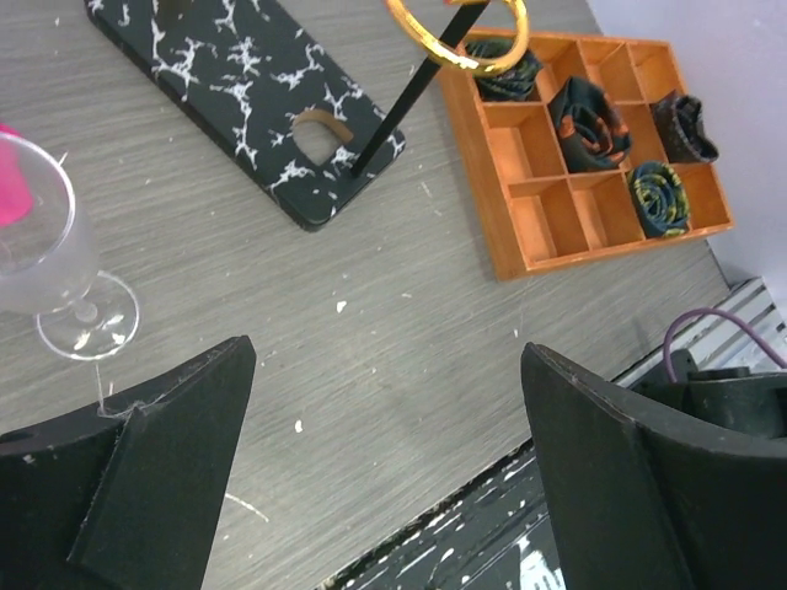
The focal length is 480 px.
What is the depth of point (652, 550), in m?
0.076
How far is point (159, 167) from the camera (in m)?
0.385
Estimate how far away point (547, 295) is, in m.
0.515
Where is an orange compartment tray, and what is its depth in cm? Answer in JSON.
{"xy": [550, 218], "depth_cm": 52.6}
